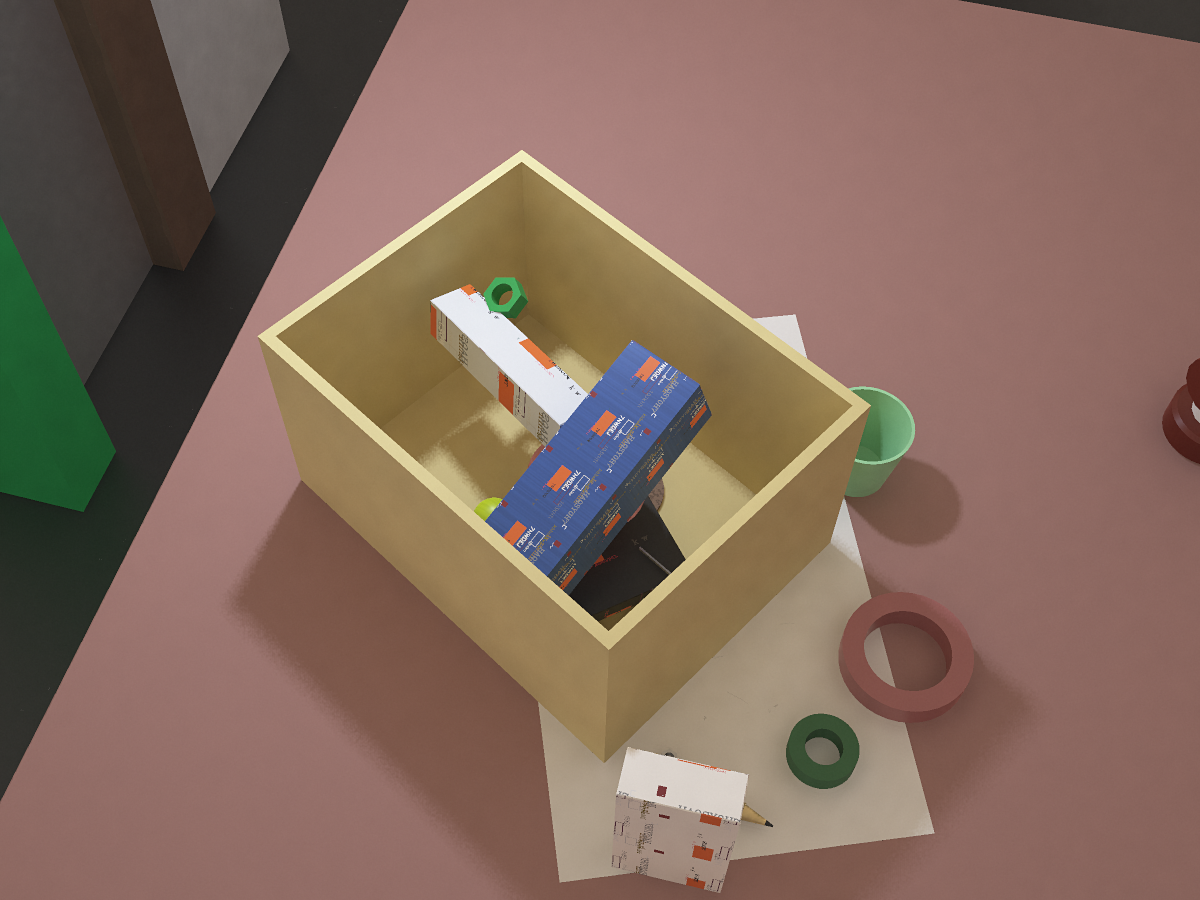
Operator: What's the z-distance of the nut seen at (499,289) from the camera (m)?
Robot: 1.27
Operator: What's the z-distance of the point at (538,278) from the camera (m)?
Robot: 1.39
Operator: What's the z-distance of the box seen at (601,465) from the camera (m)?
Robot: 1.13
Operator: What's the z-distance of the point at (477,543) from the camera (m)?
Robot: 1.08
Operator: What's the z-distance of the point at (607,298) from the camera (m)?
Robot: 1.32
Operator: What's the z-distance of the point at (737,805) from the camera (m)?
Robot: 1.00
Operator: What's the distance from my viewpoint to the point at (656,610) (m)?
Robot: 1.04
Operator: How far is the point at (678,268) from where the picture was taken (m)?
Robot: 1.21
